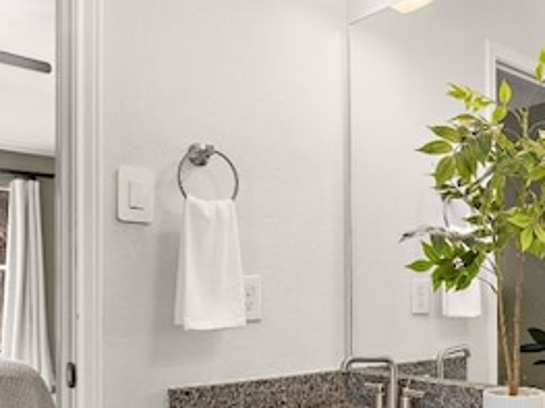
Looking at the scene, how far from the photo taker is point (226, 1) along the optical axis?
199cm

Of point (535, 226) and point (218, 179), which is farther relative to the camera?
point (218, 179)

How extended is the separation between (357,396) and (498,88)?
38.9 inches

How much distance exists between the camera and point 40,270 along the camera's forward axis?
6074mm

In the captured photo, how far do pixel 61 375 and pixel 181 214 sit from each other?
483mm

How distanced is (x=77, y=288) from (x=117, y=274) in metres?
0.09

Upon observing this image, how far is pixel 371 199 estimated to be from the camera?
2.06 m

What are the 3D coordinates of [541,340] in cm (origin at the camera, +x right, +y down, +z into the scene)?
(63, 32, 147)

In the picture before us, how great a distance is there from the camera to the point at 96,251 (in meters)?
1.72

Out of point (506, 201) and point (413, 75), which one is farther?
point (413, 75)

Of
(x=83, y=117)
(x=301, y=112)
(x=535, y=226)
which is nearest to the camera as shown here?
(x=535, y=226)

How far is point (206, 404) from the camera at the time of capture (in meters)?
1.79

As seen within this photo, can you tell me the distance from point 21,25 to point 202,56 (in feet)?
8.71

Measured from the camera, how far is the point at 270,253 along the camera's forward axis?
198cm

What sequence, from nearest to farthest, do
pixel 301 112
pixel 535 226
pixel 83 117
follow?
pixel 535 226 → pixel 83 117 → pixel 301 112

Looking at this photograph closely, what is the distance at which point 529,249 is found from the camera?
1.31 meters

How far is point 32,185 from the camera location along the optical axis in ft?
20.1

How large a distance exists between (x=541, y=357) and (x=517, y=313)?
0.46 ft

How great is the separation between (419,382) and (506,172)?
74 cm

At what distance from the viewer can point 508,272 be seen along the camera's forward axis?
1.57 m

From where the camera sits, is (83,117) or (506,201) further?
(83,117)

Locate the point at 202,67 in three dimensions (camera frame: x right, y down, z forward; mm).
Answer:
(-167, -352, 1928)

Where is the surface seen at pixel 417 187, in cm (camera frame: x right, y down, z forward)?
(42, -5, 193)
